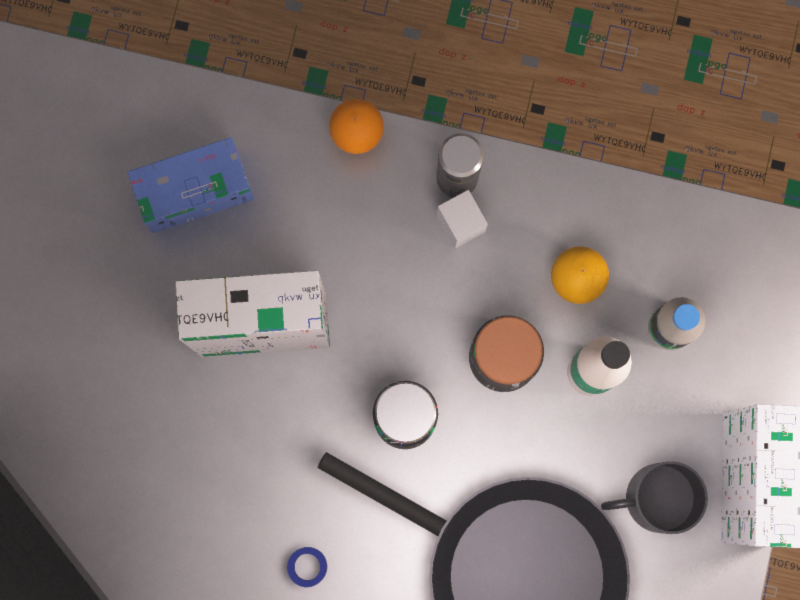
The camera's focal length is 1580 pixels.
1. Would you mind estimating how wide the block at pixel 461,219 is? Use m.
0.05 metres
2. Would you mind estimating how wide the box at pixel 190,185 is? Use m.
0.08 metres
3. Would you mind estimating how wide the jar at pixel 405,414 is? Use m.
0.07 metres
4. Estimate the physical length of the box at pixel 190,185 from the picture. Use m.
0.13 metres
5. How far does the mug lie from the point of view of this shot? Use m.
1.94 metres
